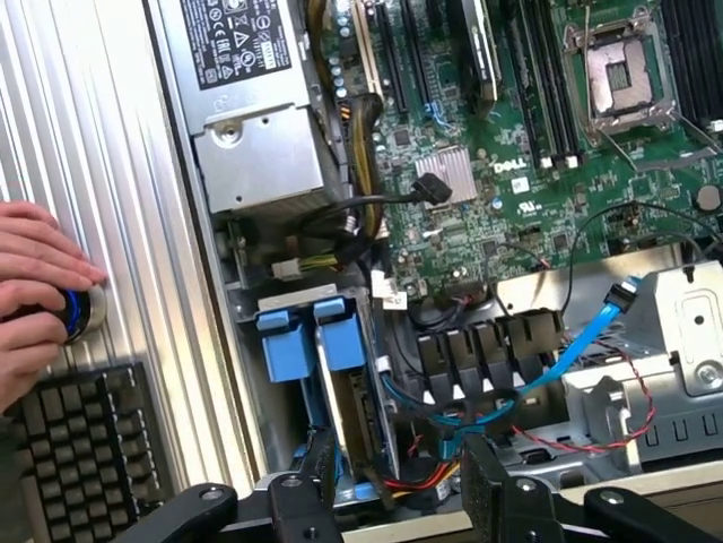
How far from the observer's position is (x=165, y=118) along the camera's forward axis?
16.23 inches

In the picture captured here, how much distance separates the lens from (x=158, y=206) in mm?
415

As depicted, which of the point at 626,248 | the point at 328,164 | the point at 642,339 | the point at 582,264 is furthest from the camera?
the point at 582,264

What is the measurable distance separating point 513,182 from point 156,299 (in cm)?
33.9

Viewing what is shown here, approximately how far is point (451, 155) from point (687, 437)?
0.860 ft

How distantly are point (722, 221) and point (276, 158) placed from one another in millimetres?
370

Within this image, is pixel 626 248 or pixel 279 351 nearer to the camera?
pixel 279 351

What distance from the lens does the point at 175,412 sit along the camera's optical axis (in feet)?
1.377

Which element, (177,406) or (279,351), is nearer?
(279,351)

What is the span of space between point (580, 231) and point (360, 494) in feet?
0.870

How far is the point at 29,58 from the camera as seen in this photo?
1.358ft

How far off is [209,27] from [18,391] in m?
0.302

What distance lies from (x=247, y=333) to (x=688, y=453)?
0.301 m

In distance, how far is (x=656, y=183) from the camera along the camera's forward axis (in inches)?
14.45

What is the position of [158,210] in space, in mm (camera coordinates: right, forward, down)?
(-189, 414, -62)

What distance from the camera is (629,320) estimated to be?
32.9 centimetres

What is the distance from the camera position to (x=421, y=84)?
1.191ft

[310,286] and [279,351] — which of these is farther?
[310,286]

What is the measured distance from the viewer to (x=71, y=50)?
1.351 feet

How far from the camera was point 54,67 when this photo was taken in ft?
1.356

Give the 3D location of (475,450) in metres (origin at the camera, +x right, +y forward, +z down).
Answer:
(0.030, 0.117, 0.046)

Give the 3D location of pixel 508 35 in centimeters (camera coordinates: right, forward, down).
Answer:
(12.2, 36.4, -19.9)

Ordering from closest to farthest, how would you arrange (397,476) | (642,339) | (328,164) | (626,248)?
(397,476)
(328,164)
(642,339)
(626,248)
